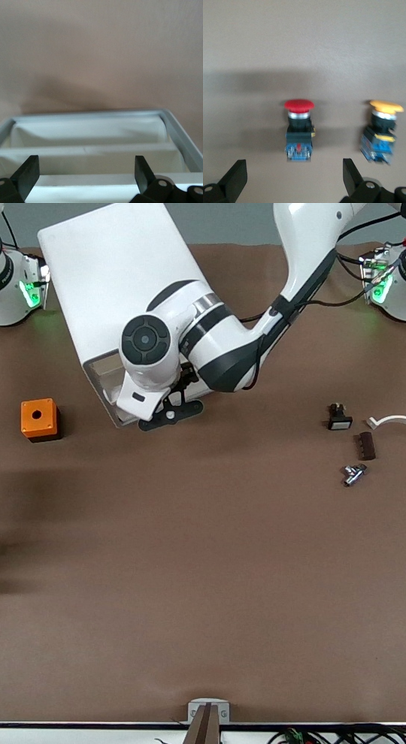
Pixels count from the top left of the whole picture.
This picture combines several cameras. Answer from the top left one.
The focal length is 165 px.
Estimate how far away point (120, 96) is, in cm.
27.9
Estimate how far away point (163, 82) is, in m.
0.262
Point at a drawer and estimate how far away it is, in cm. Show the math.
Position in the image: (87, 135)
Endpoints: (11, 134), (165, 128)
Apparent span = sqrt((165 - 11)^2 + (134 - 128)^2) = 154 px
Actual span: about 25.5 cm
Distance = focal length * actual span / apparent span = 165 * 25.5 / 154 = 27.3 cm
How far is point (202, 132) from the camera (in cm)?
30.2
